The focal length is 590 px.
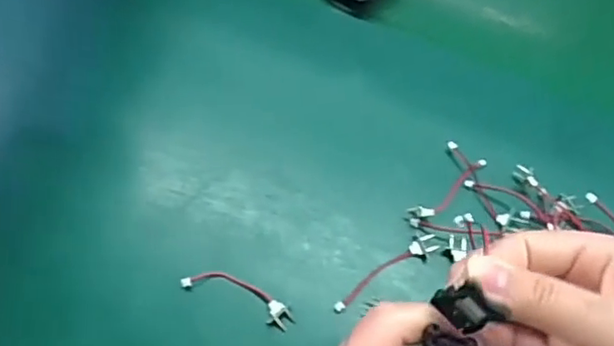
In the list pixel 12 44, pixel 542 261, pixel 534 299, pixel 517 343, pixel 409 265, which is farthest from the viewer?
pixel 12 44

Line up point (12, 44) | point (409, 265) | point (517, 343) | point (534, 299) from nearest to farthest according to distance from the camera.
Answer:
1. point (534, 299)
2. point (517, 343)
3. point (409, 265)
4. point (12, 44)

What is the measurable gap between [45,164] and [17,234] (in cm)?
5.5

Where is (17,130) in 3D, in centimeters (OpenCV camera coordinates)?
(-21.2, -3.1, 43.3)

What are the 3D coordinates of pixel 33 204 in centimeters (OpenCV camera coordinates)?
(-20.3, 2.3, 44.0)

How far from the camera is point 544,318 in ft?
0.710

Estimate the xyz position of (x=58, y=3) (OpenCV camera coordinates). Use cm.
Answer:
(-18.3, -12.5, 43.7)

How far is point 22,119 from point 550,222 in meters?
0.367

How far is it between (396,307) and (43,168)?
31.7 centimetres

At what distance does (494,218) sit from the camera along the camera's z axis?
34.2cm

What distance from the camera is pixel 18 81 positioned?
0.432 meters

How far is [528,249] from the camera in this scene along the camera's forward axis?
0.248m

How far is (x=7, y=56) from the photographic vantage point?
1.397 feet

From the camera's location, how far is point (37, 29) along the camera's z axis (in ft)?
1.421

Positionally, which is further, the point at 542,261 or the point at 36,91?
the point at 36,91

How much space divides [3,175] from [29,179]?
0.017 metres

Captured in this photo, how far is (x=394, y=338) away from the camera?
0.755 ft

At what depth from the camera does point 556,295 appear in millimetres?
216

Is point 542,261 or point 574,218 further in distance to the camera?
point 574,218

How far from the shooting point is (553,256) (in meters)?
0.244

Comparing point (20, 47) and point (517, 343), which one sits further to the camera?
point (20, 47)

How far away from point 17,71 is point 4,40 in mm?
23

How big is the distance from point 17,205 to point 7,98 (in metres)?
0.078
